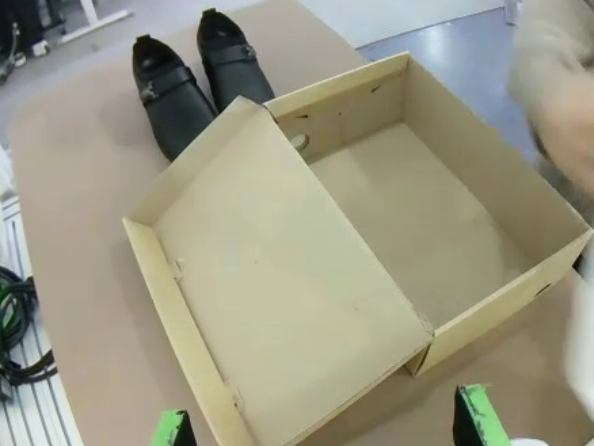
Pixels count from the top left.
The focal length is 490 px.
(1) How far is the box at pixel (436,201) from where the picture was taken?
(1) 4.8 in
(2) 22.3 in
(3) 48.2 in
(4) 10.3 in
Solution: (2) 22.3 in
(2) need distance the spot at (372,204) to the box at pixel (436,201)
(1) 3.0 in
(2) 1.5 in
Solution: (1) 3.0 in
(3) Checking: how far is the spot at (505,187) from my camera right now?
(1) 10.0 in
(2) 20.0 in
(3) 40.0 in
(4) 79.8 in
Solution: (2) 20.0 in
(4) Given the spot at (122,445) and the spot at (444,12), return the one farther from the camera.
(1) the spot at (444,12)
(2) the spot at (122,445)
Solution: (1) the spot at (444,12)
(5) Depth estimate for the spot at (434,175), please.
(1) 5.8 in
(2) 11.6 in
(3) 46.2 in
(4) 23.2 in
Solution: (4) 23.2 in
(6) Who is nearer to the camera, the spot at (468,86) or the spot at (372,204)?
(1) the spot at (468,86)
(2) the spot at (372,204)
Solution: (2) the spot at (372,204)
(7) Guess how far the spot at (396,0) is from the lens.
(1) 122.9 in
(2) 85.6 in
Solution: (2) 85.6 in
